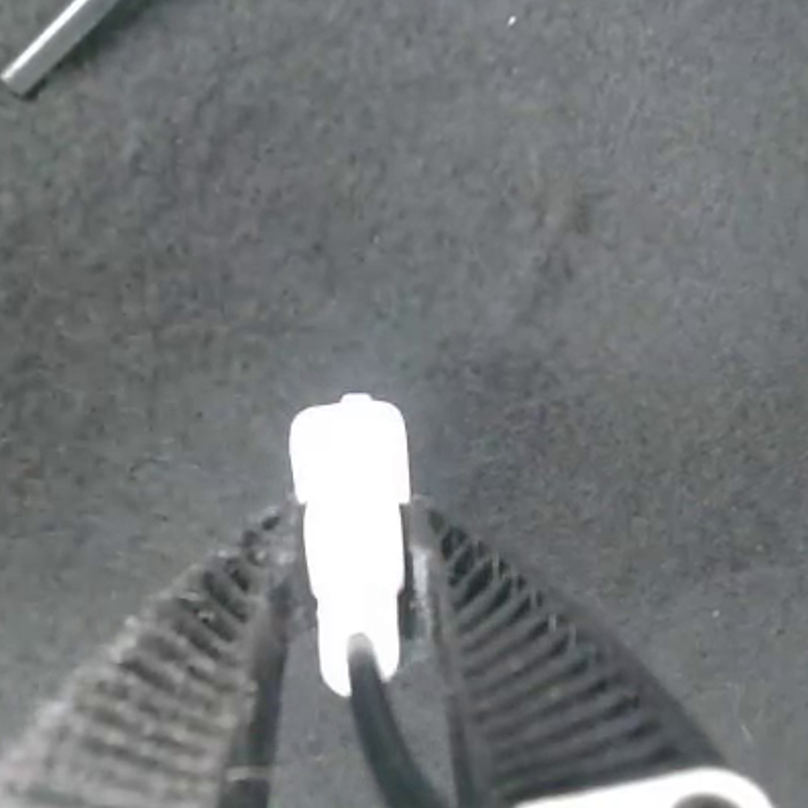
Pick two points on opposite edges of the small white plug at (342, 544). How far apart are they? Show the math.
Real size ~ 1.3 cm
Endpoints: (306, 548), (401, 539)
Size in pixels = sqrt((401 - 306)**2 + (548 - 539)**2) = 95 px
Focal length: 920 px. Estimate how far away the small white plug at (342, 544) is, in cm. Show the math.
Distance = focal length * real size / size in pixels = 920 * 1.3 / 95 = 12.6 cm
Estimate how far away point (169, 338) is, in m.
0.146
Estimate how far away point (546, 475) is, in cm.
15.7
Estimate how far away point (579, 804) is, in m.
0.075
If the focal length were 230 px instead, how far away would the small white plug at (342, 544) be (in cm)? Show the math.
Distance = focal length * real size / size in pixels = 230 * 1.3 / 95 = 3.1 cm
